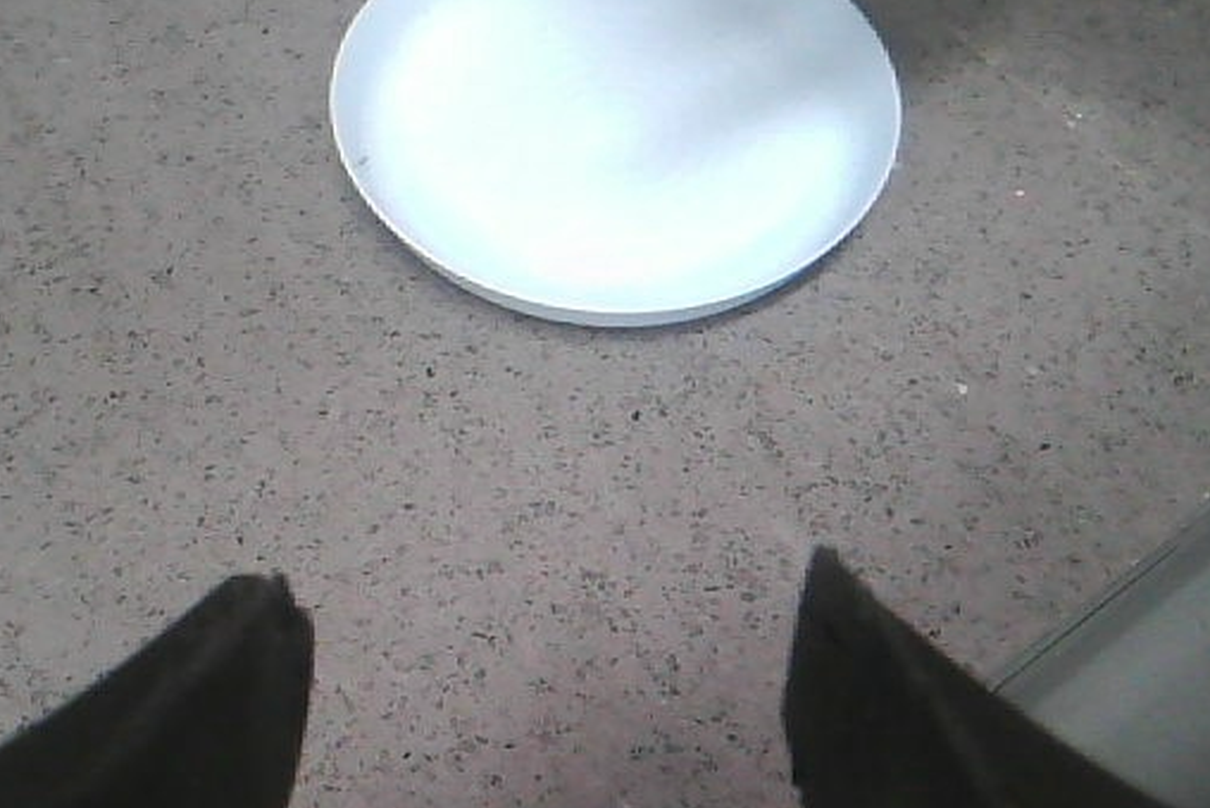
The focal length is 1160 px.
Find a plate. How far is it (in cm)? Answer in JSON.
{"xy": [620, 115], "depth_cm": 39.4}
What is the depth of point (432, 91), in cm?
39.6
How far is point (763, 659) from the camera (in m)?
0.297
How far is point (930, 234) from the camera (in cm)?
37.3
